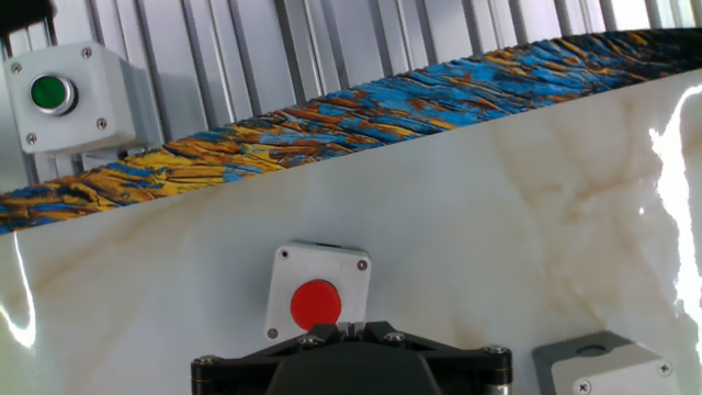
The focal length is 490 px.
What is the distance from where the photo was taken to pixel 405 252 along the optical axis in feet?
1.425

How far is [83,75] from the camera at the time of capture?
357mm

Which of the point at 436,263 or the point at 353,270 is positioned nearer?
the point at 353,270

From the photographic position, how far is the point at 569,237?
436mm

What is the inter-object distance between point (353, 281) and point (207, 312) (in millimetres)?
148

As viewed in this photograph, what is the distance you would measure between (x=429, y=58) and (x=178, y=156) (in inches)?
9.26

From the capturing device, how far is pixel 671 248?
43.7 cm

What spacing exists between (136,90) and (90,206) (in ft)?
0.355

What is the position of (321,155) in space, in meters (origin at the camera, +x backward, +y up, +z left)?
(-0.434, 0.043, 0.029)

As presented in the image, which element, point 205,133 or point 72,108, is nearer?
point 72,108

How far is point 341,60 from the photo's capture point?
435 millimetres

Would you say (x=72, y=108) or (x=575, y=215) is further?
(x=575, y=215)

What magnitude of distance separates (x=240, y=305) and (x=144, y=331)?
8.6 cm

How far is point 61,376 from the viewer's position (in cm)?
42.9

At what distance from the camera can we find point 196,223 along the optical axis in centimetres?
43.2

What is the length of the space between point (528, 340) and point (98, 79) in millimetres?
403

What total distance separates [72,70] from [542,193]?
385 millimetres

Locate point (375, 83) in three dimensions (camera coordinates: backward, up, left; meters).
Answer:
(-0.434, 0.106, -0.018)

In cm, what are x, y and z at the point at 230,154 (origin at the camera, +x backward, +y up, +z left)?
(-43.2, 4.4, 10.9)

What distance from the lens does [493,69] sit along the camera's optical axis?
17.15 inches

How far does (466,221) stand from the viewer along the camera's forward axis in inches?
17.13
